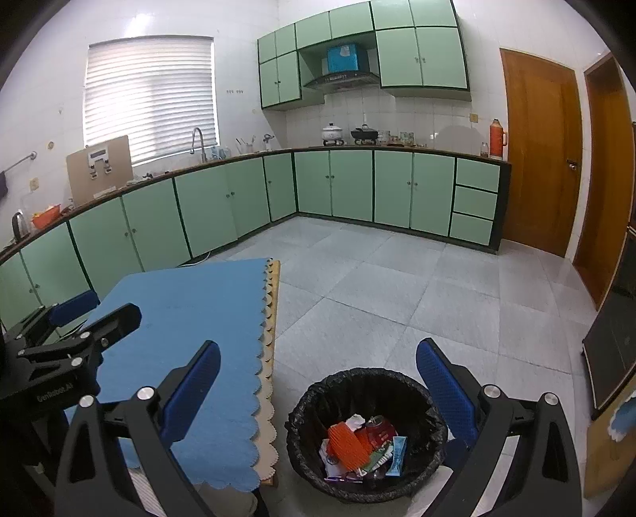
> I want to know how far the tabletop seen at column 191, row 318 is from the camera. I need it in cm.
44.3 cm
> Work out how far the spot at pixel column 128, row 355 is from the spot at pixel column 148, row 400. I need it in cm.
42.4 cm
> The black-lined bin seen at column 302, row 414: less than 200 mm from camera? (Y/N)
N
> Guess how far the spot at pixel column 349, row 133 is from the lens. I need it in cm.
242.3 cm
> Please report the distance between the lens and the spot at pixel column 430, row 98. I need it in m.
1.757 m
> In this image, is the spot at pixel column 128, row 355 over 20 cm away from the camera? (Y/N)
Y
